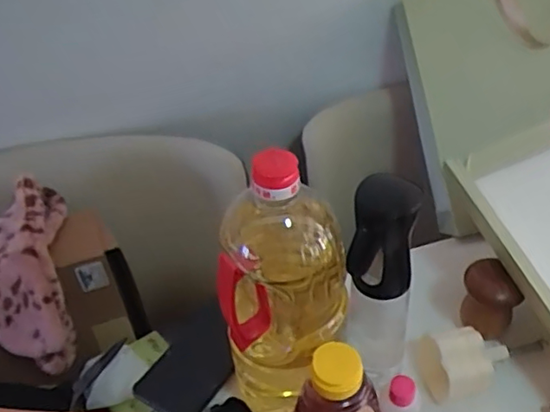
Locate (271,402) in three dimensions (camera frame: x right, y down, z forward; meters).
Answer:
(-0.003, 0.189, 0.570)

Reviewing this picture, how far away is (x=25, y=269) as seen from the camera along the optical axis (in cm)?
67.4

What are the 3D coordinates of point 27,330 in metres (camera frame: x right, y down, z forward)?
(-0.279, 0.140, 0.681)

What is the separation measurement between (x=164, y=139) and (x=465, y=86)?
41.3 cm

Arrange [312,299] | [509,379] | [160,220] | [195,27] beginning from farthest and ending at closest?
[160,220] > [195,27] > [509,379] > [312,299]

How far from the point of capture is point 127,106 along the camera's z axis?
1.045 meters

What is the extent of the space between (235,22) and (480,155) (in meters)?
0.364

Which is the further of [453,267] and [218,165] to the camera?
[218,165]

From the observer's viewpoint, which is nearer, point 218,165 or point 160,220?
point 218,165

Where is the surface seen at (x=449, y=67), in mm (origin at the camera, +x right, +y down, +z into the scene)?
(221, -176, 739)

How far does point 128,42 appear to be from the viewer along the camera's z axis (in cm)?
88.3

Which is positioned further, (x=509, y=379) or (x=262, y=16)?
(x=262, y=16)

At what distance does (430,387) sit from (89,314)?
428 millimetres

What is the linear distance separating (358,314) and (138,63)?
578 mm

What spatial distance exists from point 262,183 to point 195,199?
0.476 meters

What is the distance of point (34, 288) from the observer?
2.200 feet

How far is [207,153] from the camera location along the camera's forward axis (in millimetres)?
825

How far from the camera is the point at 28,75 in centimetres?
101.8

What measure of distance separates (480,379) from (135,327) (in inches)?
17.17

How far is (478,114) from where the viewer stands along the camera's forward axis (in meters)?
0.775

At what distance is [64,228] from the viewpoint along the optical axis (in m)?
0.743

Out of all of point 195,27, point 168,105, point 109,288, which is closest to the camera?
point 109,288

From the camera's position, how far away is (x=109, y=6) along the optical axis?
790 millimetres
